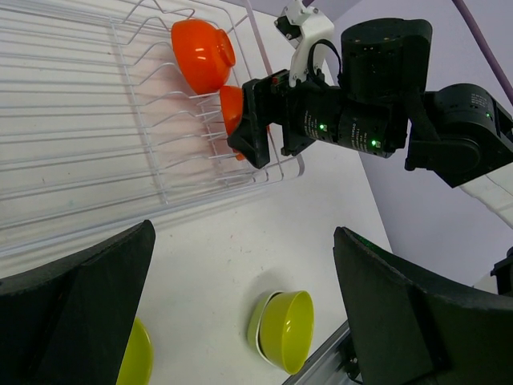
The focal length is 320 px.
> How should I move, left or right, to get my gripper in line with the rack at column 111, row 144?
left
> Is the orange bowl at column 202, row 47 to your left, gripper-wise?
yes
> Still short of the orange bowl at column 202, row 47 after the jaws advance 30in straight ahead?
no
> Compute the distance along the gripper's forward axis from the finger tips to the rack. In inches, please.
8.9in
